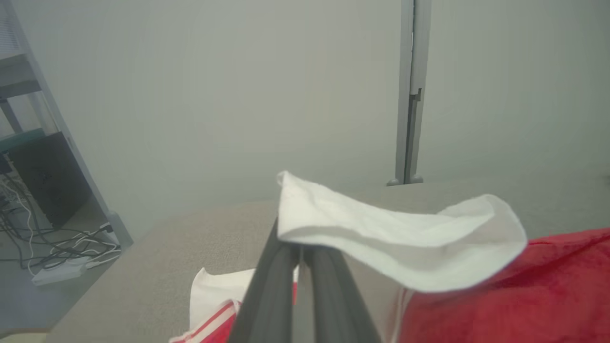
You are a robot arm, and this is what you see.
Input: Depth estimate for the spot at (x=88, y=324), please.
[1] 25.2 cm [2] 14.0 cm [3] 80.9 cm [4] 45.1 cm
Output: 1
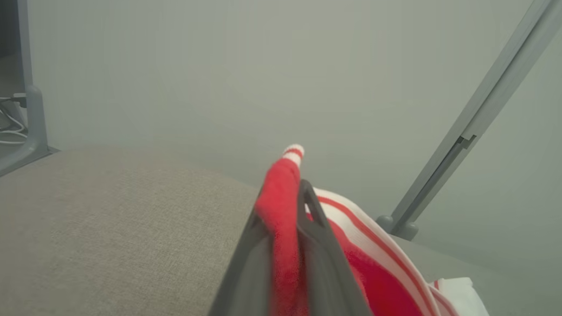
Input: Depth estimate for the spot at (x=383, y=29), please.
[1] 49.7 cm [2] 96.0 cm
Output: 1
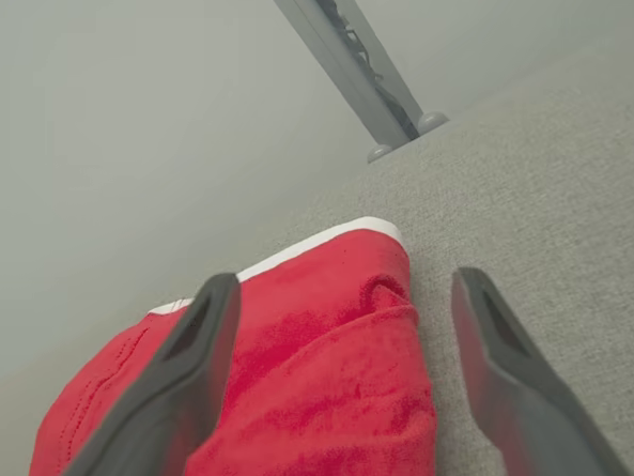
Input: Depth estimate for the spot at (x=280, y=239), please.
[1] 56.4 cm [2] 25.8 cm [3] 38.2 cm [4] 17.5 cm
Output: 3
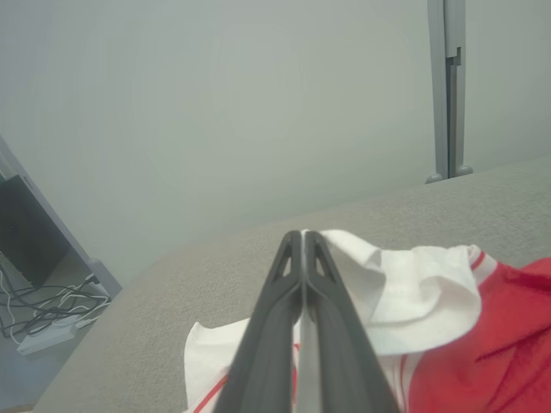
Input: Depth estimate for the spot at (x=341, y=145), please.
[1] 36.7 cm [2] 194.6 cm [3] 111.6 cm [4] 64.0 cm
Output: 4
